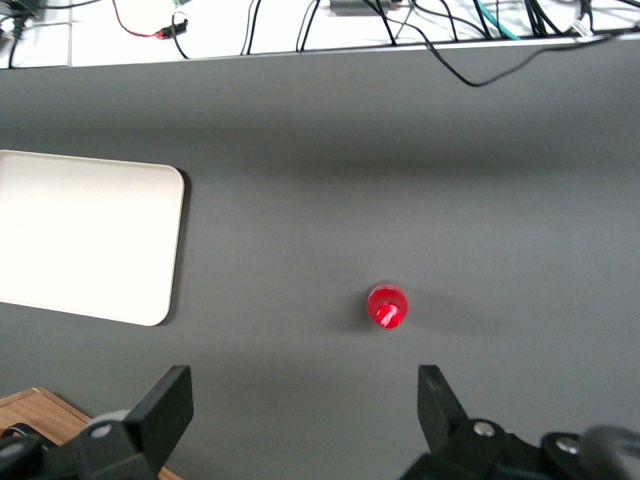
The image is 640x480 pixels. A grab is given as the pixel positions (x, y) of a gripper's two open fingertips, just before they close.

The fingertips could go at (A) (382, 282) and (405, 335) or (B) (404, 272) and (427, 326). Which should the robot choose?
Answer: A

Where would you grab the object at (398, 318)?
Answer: [[364, 315], [409, 301]]

